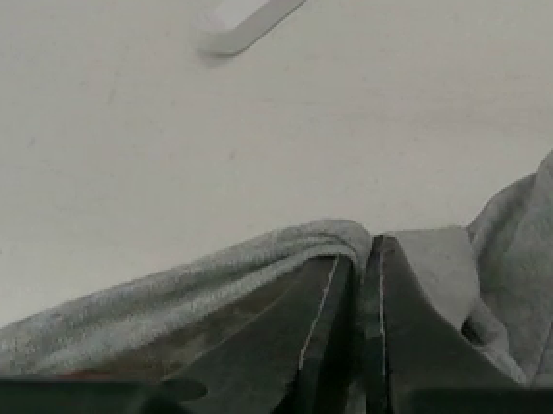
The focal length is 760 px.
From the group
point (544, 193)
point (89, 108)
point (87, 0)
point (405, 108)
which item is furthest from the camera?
point (87, 0)

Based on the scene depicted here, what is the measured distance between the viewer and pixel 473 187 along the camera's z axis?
0.384 metres

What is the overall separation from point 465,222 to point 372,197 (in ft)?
0.183

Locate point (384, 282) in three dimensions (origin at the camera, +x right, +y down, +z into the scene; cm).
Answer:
(1.7, 1.1, 11.4)

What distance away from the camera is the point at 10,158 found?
0.557 metres

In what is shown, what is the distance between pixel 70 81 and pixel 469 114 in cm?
30.3

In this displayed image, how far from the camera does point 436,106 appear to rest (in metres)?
0.415

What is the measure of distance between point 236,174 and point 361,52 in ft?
0.347

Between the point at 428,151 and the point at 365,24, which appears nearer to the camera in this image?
the point at 428,151

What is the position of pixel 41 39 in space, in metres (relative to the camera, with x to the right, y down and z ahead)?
(-0.177, -0.129, 0.605)

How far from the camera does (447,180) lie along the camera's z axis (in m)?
0.393

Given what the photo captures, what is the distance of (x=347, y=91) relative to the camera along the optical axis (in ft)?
1.473

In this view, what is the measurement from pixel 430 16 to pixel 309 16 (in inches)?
3.33

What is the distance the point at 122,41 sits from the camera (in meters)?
0.562

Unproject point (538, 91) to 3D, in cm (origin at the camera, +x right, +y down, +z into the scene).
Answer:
(14.1, -6.2, 38.9)

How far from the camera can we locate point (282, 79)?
476 millimetres

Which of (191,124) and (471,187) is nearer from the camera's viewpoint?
(471,187)

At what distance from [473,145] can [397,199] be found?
50 mm

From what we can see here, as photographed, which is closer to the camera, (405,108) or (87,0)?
(405,108)

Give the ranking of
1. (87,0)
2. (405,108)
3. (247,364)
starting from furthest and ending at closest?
1. (87,0)
2. (405,108)
3. (247,364)

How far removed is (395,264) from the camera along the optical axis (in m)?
0.124

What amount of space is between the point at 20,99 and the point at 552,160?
15.76 inches

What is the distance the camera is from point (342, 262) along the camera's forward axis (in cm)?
12.4
